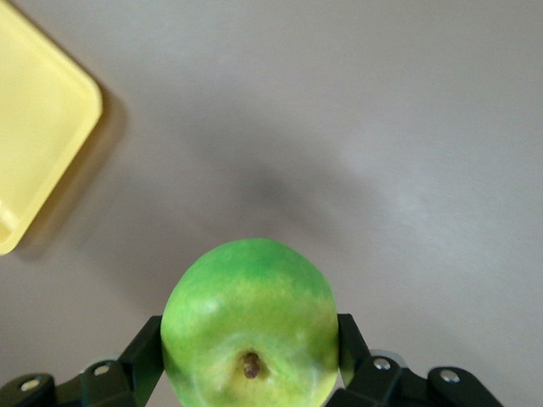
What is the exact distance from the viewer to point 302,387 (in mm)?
127

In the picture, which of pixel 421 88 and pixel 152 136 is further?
pixel 152 136

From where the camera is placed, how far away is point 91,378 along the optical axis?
103mm

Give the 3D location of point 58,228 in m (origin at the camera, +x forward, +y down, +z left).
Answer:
(0.426, 0.031, 0.281)

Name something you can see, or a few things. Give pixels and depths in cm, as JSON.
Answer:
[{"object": "apple", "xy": [251, 322], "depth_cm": 12.4}]

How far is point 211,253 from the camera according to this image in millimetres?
152

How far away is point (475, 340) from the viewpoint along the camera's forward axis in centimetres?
32.1

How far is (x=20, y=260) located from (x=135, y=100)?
0.28 metres

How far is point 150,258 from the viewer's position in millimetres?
398

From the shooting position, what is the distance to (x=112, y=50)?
38.9 centimetres

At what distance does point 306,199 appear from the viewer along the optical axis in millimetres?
349

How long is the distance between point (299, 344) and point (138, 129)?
345 mm

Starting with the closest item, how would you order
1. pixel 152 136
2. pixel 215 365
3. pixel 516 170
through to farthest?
pixel 215 365
pixel 516 170
pixel 152 136

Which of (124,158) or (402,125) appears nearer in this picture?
(402,125)

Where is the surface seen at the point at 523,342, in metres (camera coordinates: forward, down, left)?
(0.311, 0.132, -0.239)

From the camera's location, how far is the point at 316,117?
34.1 centimetres

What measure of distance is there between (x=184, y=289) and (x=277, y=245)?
0.155 ft

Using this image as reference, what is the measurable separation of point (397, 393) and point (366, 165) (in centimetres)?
26.0
